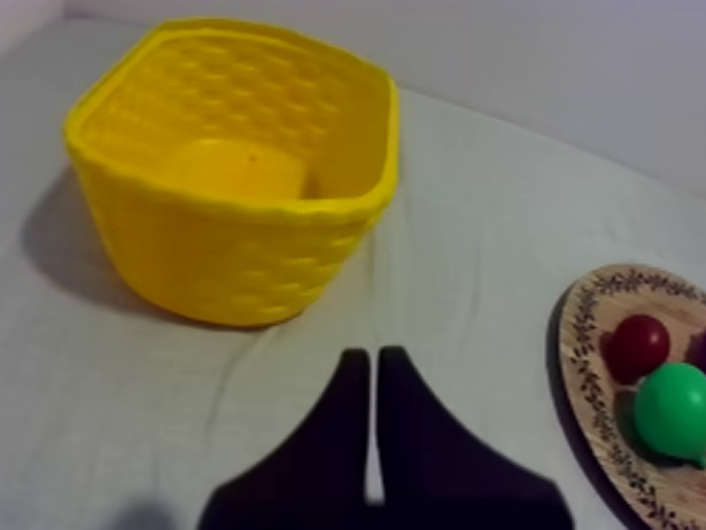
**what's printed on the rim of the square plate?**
the plate is round, with a dark leafy pattern.

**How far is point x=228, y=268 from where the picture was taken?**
About 282 millimeters

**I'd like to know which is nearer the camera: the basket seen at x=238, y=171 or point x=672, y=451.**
Point x=672, y=451

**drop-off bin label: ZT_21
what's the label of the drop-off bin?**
the drop-off bin is labeled ZT_21.

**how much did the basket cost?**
i can't tell the price from a photo.

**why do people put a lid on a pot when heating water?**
it keeps the heat in so the water boils faster.

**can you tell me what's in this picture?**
a gripper is pointed at a pale surface with a yellow basket on it and a round patterned wooden plate holding a few colorful round things.

